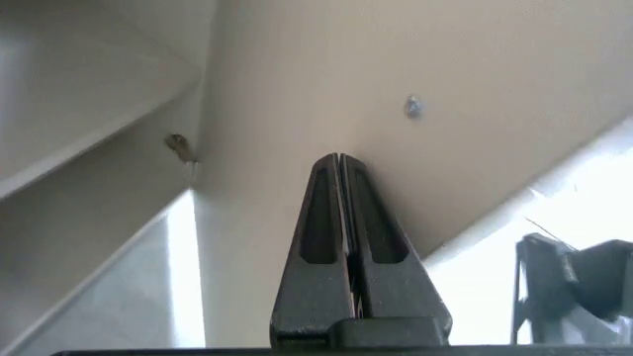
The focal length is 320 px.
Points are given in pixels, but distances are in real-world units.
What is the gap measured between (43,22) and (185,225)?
0.463 m

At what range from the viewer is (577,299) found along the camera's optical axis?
15.94 inches

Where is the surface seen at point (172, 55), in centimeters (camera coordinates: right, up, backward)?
(-21.3, 18.9, -47.6)

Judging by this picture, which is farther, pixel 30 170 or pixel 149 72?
pixel 149 72

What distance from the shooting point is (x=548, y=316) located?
397 mm

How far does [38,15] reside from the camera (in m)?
0.395

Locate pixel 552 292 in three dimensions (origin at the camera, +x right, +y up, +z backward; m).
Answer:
(0.307, -0.142, -0.413)

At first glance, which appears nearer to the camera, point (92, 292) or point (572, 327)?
point (572, 327)

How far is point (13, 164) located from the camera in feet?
0.974

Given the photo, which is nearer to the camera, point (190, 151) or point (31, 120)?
point (31, 120)

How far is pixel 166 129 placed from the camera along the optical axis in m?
0.596

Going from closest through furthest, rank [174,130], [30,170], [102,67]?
[30,170], [102,67], [174,130]

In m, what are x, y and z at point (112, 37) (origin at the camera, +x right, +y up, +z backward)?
(-0.278, 0.199, -0.435)

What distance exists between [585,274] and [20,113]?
681 millimetres

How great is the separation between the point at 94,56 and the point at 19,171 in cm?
18.4

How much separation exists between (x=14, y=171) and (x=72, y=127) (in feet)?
0.238

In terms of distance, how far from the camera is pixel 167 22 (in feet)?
1.477

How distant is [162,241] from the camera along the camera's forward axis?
0.711 metres

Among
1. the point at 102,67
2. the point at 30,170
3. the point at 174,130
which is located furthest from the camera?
the point at 174,130

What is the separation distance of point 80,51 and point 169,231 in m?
0.427

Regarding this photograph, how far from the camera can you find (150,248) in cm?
69.2

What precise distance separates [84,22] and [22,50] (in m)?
0.095

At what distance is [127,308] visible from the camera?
0.613 metres
